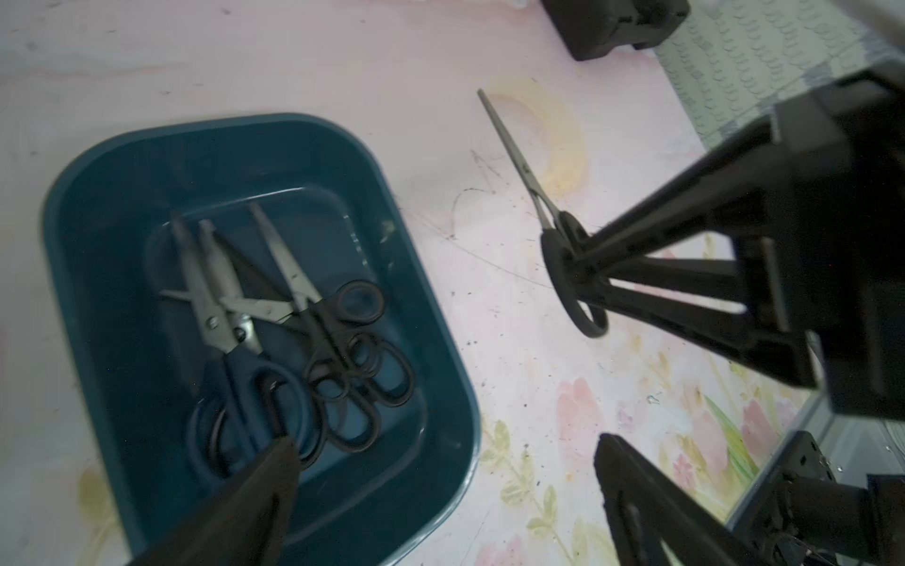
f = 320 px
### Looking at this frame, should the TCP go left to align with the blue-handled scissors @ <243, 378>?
yes

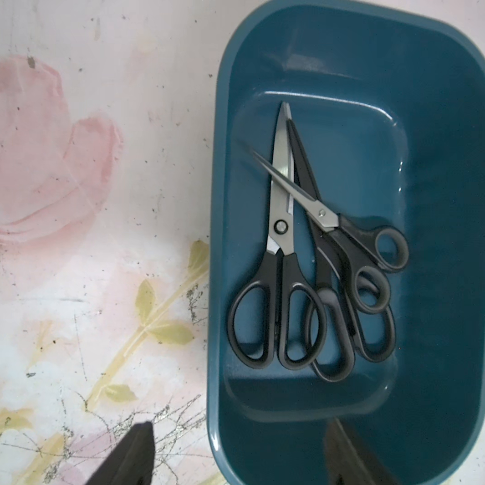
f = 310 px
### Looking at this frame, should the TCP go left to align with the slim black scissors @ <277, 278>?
no

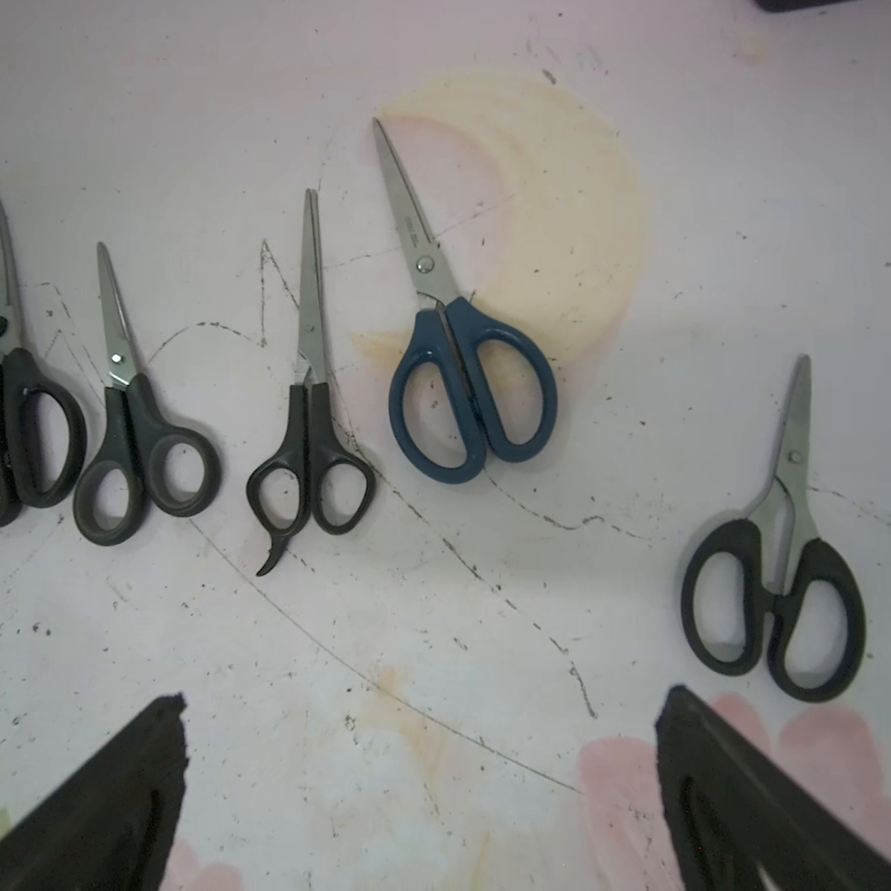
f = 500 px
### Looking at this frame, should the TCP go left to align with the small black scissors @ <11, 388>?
yes

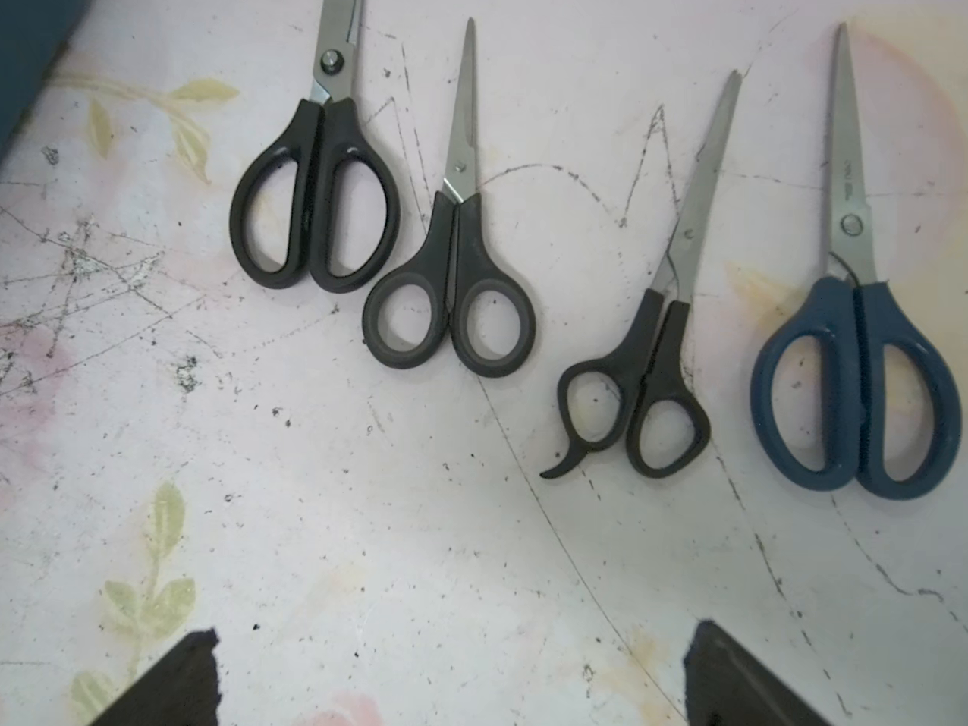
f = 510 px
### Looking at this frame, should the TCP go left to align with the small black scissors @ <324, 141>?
yes

